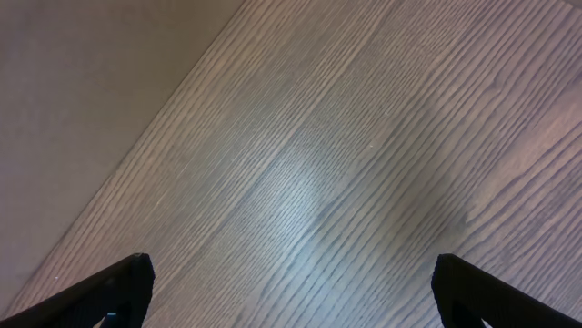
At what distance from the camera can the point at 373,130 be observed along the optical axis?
0.34 meters

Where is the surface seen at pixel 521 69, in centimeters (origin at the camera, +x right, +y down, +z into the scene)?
(25.2, -10.1, 31.6)

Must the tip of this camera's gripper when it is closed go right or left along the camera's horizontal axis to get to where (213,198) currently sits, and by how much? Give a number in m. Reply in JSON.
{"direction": "left", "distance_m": 0.094}

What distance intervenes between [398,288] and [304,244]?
0.365 feet

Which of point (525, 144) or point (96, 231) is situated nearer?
point (525, 144)

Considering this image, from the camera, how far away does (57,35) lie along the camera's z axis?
0.25 metres

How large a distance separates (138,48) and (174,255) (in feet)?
0.81

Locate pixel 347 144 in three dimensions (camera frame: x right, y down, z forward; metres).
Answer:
(0.069, -0.021, 0.344)

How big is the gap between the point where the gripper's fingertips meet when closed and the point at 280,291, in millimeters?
270

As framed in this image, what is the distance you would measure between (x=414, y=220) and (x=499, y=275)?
0.10 meters

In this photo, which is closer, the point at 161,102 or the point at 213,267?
the point at 213,267

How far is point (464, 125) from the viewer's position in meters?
0.32

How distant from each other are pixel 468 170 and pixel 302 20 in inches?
10.42

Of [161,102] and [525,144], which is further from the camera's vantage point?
[161,102]

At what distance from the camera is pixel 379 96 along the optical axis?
34.3 cm

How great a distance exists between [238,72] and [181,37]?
0.08 m

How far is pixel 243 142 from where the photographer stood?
370mm

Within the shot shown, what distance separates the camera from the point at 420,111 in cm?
33.2

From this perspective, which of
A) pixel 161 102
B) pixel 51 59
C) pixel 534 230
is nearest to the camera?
pixel 51 59

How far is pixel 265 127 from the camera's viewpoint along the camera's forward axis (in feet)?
1.20

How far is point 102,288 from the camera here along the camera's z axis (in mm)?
71

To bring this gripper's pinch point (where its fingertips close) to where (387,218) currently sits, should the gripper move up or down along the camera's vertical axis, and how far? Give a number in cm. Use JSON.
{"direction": "down", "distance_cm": 2.6}

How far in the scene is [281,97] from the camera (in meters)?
0.37

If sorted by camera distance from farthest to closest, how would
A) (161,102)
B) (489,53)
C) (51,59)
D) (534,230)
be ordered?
(161,102)
(489,53)
(534,230)
(51,59)

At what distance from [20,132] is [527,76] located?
20.26 inches

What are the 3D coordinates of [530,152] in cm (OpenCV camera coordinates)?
(25.3, -1.1, 30.5)

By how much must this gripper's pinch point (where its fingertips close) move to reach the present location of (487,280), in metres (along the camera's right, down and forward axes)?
(0.049, -0.006, -0.023)
